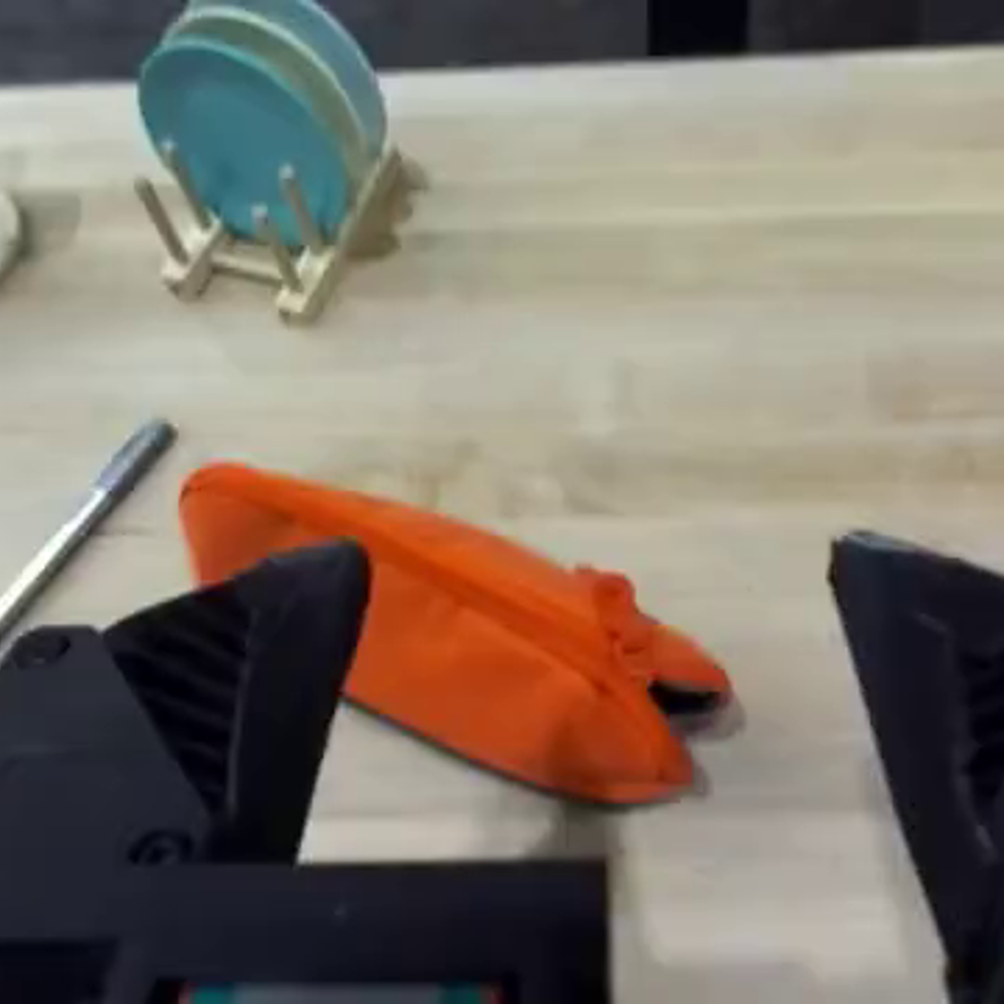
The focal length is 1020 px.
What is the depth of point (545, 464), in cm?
48.9
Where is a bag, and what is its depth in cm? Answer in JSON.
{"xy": [455, 648], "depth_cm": 36.8}
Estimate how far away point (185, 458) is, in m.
0.498
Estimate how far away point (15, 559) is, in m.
0.476
